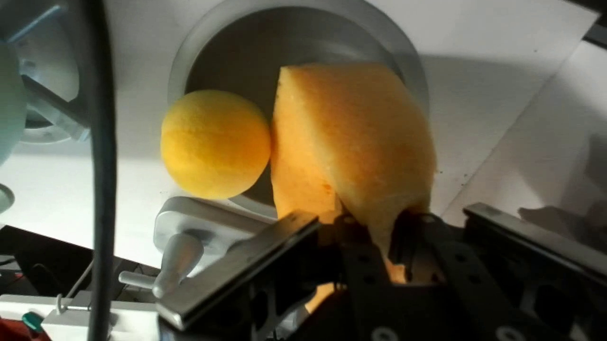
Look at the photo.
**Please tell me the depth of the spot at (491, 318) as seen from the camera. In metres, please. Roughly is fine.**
I'd say 0.07 m.

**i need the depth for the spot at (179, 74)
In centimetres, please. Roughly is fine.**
21 cm.

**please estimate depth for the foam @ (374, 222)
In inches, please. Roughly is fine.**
5 in.

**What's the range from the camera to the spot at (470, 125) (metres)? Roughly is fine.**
Its depth is about 0.21 m.

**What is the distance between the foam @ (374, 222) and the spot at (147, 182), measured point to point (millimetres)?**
Around 201 mm, point to point.

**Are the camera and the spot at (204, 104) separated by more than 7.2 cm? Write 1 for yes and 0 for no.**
1

